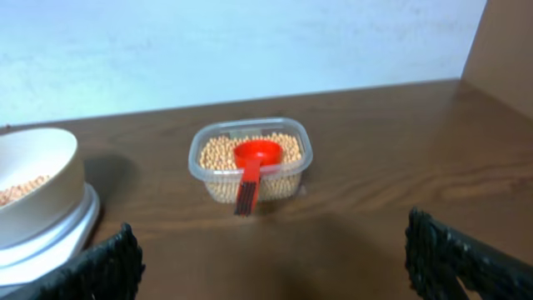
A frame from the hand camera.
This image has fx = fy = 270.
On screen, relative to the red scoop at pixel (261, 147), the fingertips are lower.
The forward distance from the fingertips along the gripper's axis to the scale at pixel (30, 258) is 0.147 m.
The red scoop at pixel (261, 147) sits 0.288 m from the gripper's fingertips.
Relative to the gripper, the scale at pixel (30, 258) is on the left.
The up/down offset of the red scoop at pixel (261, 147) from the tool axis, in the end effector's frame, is 0.084 m down.
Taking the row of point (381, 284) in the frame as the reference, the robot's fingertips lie above it.
